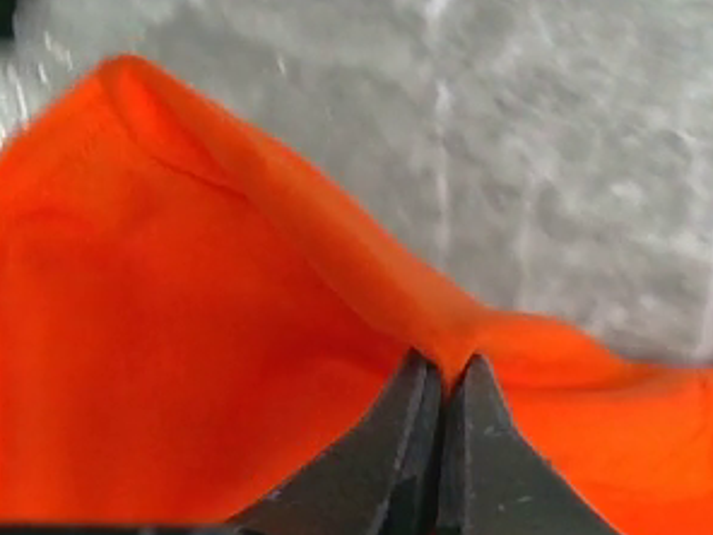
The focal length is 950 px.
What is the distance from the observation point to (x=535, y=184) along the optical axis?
33.1cm

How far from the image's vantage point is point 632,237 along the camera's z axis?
0.347m

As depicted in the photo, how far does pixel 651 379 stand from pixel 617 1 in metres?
0.140

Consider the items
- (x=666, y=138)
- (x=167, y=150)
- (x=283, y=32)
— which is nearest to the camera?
(x=167, y=150)

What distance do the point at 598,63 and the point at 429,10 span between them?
6.9cm

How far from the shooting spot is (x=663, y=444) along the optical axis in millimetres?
309

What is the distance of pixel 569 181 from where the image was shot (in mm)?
336

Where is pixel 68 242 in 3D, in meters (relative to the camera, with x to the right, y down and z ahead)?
(-0.071, -0.006, 0.249)

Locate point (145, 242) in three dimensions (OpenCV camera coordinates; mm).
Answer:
(-52, -6, 246)

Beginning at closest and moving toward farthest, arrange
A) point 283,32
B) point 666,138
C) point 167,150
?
point 167,150 → point 283,32 → point 666,138

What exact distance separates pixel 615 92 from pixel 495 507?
0.281 meters

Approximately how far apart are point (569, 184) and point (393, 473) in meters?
0.257

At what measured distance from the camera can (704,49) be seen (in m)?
0.351

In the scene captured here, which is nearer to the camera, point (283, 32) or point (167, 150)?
point (167, 150)

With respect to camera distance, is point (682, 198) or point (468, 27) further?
point (682, 198)

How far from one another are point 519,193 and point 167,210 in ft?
0.435

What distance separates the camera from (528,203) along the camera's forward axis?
33.0 centimetres

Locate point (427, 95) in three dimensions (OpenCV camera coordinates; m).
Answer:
(0.024, -0.057, 0.314)

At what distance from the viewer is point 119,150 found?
25.3 cm

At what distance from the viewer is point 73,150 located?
25.7cm

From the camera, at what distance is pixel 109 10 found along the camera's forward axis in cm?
27.9

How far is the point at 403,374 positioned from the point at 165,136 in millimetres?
143
